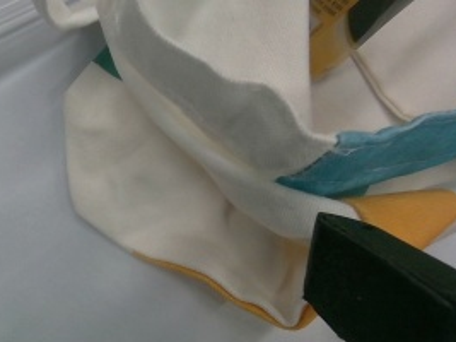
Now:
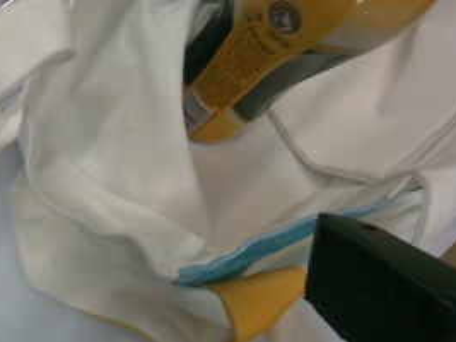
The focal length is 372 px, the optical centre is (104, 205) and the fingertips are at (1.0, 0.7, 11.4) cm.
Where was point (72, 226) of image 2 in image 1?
[142, 140]
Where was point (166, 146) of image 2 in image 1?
[282, 28]
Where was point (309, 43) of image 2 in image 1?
out of view
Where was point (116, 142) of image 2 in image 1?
[209, 38]
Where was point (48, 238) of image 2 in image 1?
[107, 156]
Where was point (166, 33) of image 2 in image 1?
out of view
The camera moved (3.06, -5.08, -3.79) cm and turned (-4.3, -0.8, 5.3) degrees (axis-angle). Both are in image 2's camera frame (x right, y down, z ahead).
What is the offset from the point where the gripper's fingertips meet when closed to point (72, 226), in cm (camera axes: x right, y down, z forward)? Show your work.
In image 1: (142, 140)
Lens distortion: small
Without the rotation = (142, 140) rotated by (4.3, 0.8, -5.3) degrees = (140, 107)
Shift in y = 107 − 226 = -119 px
Pixels from centre = 107 − 205 = -98 px
Depth = (focal length × move down − pixels from centre × move ahead) ÷ shift = (372 × (-5.08) − (-98) × (-3.79)) ÷ (-119) = (-1889.76 − 371.42) ÷ (-119) = -2261.18 ÷ (-119) = 19.0 cm
Right of the camera = (x − centre x) × depth ÷ focal length = (72 − 104) × 19.0 ÷ 372 = -1.6 cm
Down from the camera = (y − centre y) × depth ÷ focal length = (226 − 205) × 19.0 ÷ 372 = 1.1 cm
Offset = (right, down, depth) − fingertips = (-1.6, 1.1, 19.0) − (1.0, 0.7, 11.4) = (-2.6, 0.4, 7.6) cm
Is that point where the fingertips would close? no
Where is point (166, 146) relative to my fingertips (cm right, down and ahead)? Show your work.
In image 1: (282, 28)
Lens distortion: small
Without the rotation = (282, 28) rotated by (4.3, 0.8, -5.3) degrees = (277, -26)
Shift in y = -26 − 146 = -172 px
Pixels from centre = -26 − 205 = -231 px
Depth = (focal length × move down − pixels from centre × move ahead) ÷ shift = (372 × (-5.08) − (-231) × (-3.79)) ÷ (-172) = (-1889.76 − 875.49) ÷ (-172) = -2765.25 ÷ (-172) = 16.1 cm
Right of the camera = (x − centre x) × depth ÷ focal length = (166 − 104) × 16.1 ÷ 372 = 2.7 cm
Down from the camera = (y − centre y) × depth ÷ focal length = (146 − 205) × 16.1 ÷ 372 = -2.6 cm
Offset = (right, down, depth) − fingertips = (2.7, -2.6, 16.1) − (1.0, 0.7, 11.4) = (1.7, -3.3, 4.7) cm
Is that point where the fingertips would close? no
